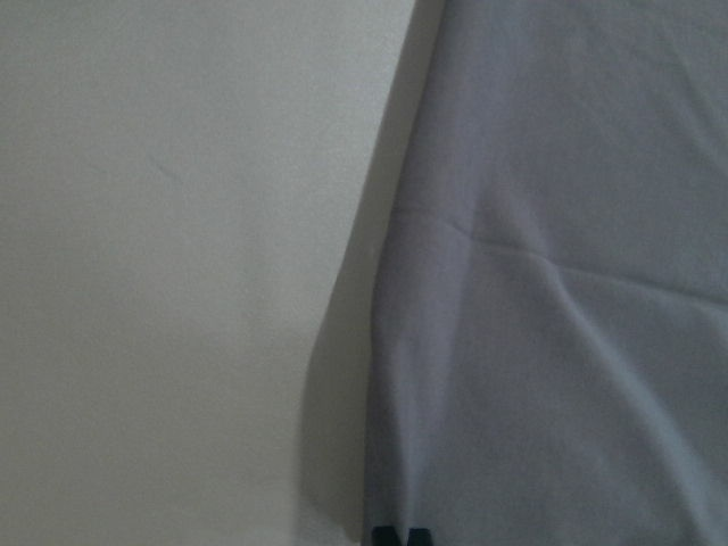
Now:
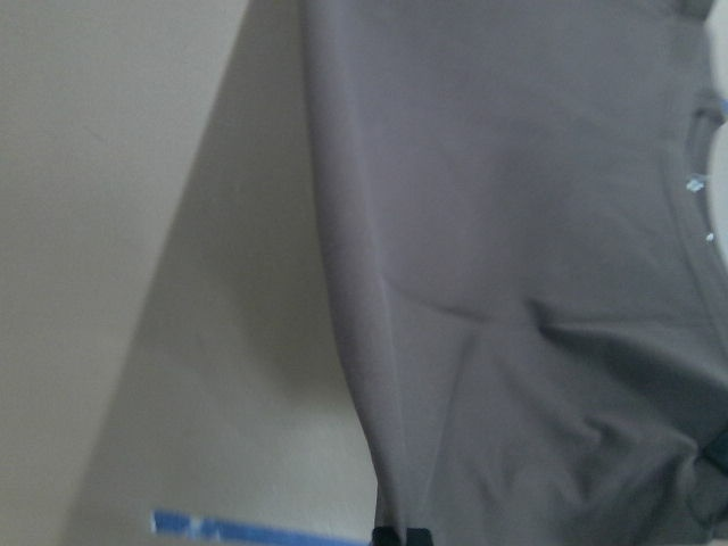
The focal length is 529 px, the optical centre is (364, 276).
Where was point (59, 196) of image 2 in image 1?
[64, 309]
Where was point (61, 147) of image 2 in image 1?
[74, 218]
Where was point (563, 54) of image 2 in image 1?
out of view
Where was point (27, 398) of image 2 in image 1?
out of view
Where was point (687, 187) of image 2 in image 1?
out of view
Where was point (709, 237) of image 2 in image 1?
out of view
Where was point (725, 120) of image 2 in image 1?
out of view
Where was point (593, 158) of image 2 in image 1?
out of view
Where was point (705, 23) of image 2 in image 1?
out of view
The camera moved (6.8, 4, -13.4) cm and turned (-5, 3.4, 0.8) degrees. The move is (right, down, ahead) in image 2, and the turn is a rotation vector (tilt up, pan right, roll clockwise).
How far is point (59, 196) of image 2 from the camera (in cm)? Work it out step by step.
Same point in image 1: (64, 309)
Lens distortion: small
Corrected for the turn = (64, 309) rotated by (5, -3.4, -0.8) degrees = (22, 268)
Disparity in y = 268 - 196 = 72 px
Pixels from centre = 268 - 276 = -8 px
Depth = (focal length · move down - pixels from centre · move ahead) / disparity = (529 · 4 - (-8) · (-13.4)) / 72 = (2116 - 107.2) / 72 = 2008.8 / 72 = 27.9 cm
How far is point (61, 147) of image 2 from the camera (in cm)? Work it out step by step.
Same point in image 1: (74, 218)
Lens distortion: small
Corrected for the turn = (74, 218) rotated by (5, -3.4, -0.8) degrees = (26, 172)
Disparity in x = 26 - 61 = -35 px
Pixels from centre = 26 - 364 = -338 px
Depth = (focal length · move right - pixels from centre · move ahead) / disparity = (529 · 6.8 - (-338) · (-13.4)) / (-35) = (3597.2 - 4529.2) / (-35) = -932 / (-35) = 26.6 cm
